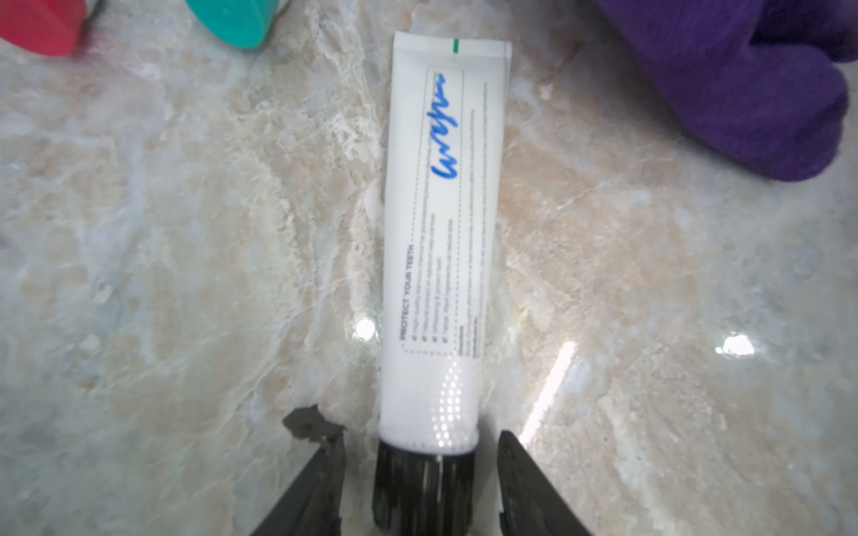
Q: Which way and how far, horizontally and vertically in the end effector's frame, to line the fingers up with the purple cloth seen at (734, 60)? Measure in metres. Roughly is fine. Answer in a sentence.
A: It's 0.09 metres right and 0.10 metres up in the gripper's frame.
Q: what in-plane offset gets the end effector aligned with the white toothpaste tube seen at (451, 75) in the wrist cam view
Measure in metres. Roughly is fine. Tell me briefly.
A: It needs 0.01 metres right and 0.10 metres up.
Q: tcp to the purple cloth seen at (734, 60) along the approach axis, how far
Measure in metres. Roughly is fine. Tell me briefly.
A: Roughly 0.05 metres.
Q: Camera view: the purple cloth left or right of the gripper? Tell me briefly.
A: From what I can see, right.
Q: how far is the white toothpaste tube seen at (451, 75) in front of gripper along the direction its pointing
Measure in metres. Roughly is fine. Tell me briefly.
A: Still 0.07 metres.
